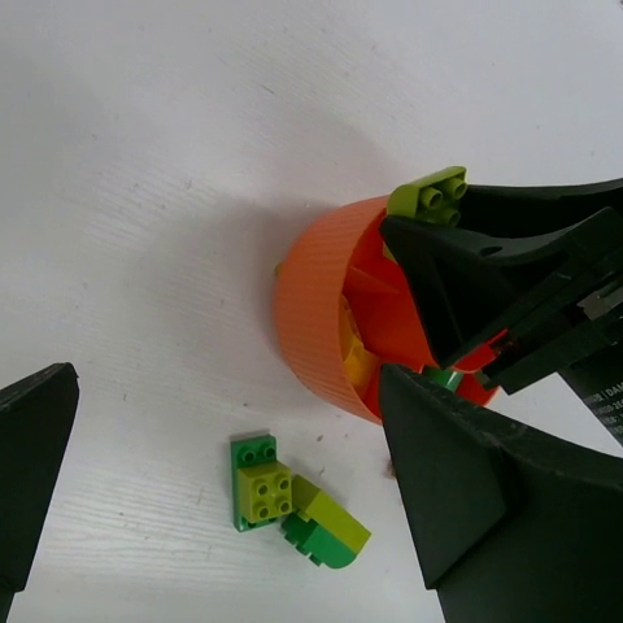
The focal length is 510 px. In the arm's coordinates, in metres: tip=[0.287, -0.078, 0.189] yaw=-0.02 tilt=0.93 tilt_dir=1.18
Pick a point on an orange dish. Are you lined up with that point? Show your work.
Orange dish: pixel (319, 312)
Going straight down, the gripper lands at: (108, 334)
Error right in the picture ≈ 0.101 m
Error up in the picture ≈ 0.013 m
Picture right, in the arm's axes = (cos(yaw), sin(yaw)) = (cos(-0.02), sin(-0.02)) = (1.000, -0.020)
Picture up, in the arm's axes = (-sin(yaw), cos(yaw)) = (0.020, 1.000)
Move = error right × picture right + error up × picture up = 0.101 × (1.000, -0.020) + 0.013 × (0.020, 1.000) = (0.101, 0.011) m
Goal = tip + move = (0.287, -0.078) + (0.101, 0.011) = (0.388, -0.067) m
Length of the move = √(0.101² + 0.011²) = 0.102 m
Lined up (within 0.02 m)? 0.102 ≥ 0.02, so no
